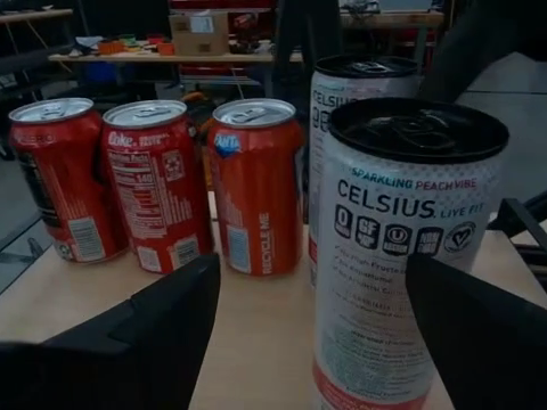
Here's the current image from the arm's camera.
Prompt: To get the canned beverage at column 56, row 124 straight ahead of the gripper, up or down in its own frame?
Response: It's up in the gripper's frame.

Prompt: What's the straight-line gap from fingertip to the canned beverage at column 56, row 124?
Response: 22.3 cm in a straight line.

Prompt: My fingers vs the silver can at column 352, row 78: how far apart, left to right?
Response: 2.4 cm right.

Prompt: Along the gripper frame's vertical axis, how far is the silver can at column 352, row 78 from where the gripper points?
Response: The gripper should go 5.4 cm up.

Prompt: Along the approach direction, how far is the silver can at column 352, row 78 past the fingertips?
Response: I'd say 9.7 cm.

